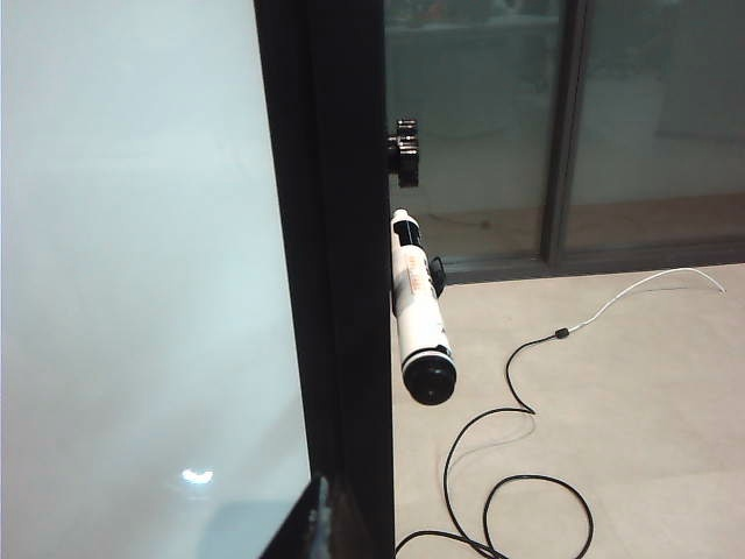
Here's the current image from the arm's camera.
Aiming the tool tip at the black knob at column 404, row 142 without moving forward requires 15mm right and 30mm up.
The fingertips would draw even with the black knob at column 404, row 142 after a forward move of 104mm.
